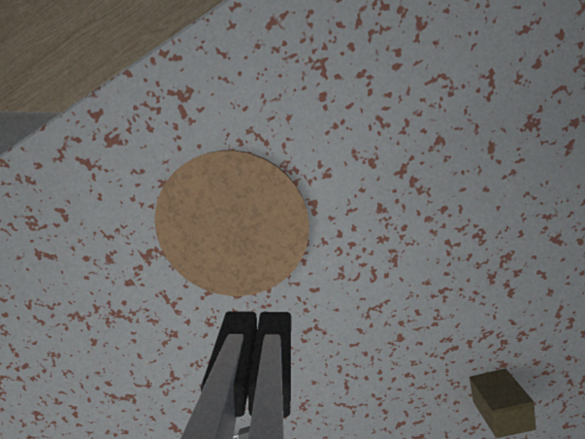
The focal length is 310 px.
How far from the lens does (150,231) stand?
191 mm

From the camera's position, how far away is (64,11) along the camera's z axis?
0.920m

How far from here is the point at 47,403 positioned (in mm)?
234

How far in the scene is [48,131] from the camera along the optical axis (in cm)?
17.2

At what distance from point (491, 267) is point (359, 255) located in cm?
8.6

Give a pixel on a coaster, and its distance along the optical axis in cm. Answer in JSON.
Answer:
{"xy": [232, 222], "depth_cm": 18.5}

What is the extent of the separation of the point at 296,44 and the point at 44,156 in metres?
0.154

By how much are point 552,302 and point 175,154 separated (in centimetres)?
26.0

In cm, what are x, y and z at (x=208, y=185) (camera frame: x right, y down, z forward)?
(-4.8, -2.0, 17.8)

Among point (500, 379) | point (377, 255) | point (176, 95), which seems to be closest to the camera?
point (176, 95)

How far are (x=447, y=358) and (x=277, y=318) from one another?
18.4 cm

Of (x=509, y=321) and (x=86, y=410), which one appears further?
(x=86, y=410)

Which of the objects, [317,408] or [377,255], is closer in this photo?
[377,255]

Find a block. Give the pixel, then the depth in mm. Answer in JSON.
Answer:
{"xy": [503, 403], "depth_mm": 201}

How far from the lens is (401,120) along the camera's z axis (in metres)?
0.171

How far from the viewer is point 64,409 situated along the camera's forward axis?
0.773 ft

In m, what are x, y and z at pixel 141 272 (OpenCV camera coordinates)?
(-0.097, 0.034, 0.199)

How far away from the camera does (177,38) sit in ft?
0.519

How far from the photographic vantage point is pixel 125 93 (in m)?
0.166
